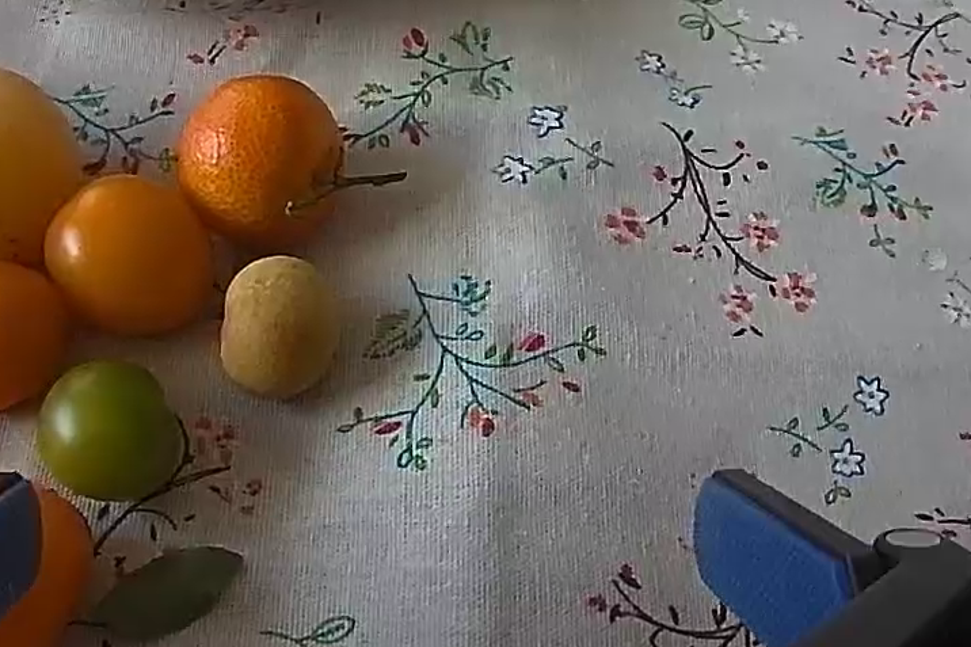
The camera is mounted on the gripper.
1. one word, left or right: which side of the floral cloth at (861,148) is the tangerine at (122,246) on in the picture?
left
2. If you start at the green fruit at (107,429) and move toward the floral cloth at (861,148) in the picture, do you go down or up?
up
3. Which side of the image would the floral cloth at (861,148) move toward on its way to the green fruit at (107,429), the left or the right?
left
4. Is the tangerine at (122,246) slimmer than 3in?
yes
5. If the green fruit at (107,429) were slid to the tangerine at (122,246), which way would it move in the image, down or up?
up
